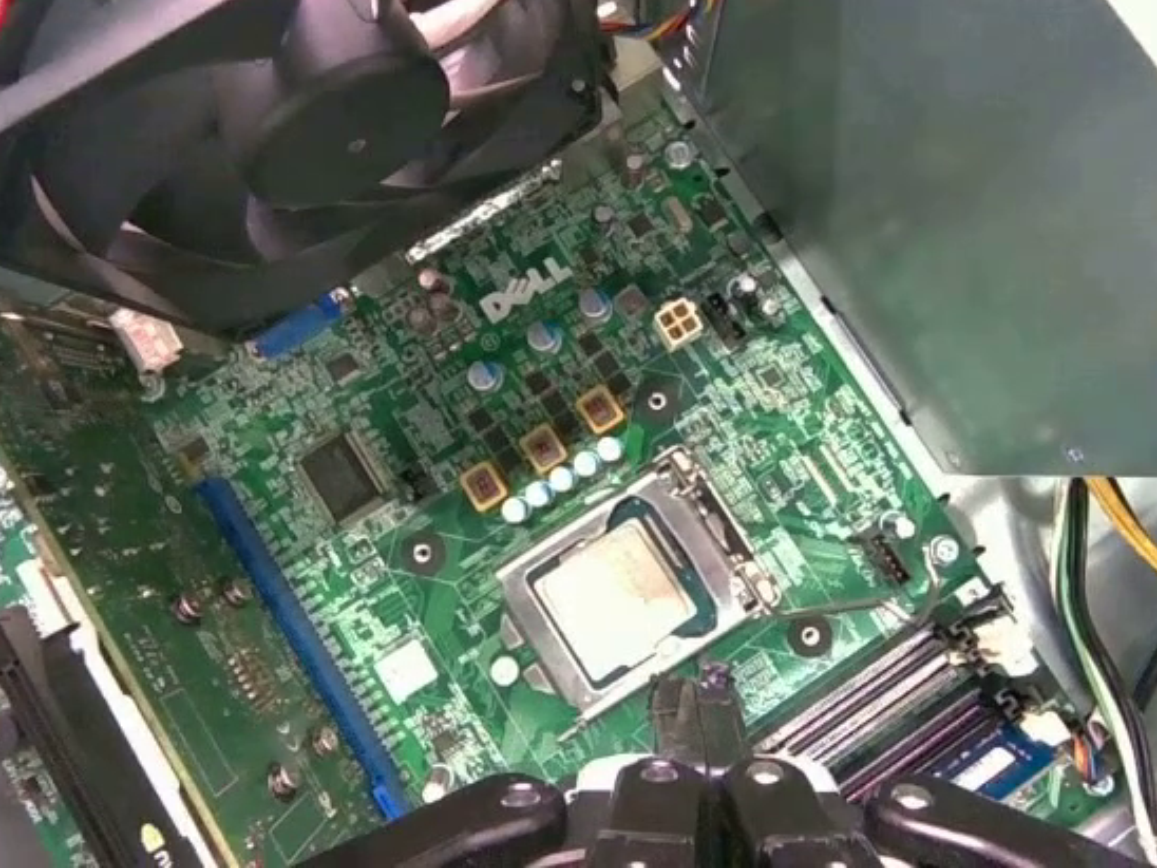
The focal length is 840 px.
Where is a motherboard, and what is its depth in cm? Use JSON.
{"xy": [397, 552], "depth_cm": 22.4}
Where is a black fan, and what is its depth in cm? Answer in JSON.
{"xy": [302, 129], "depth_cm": 12.6}
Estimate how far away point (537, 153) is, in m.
0.182
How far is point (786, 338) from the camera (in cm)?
23.4
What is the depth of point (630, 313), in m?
0.229
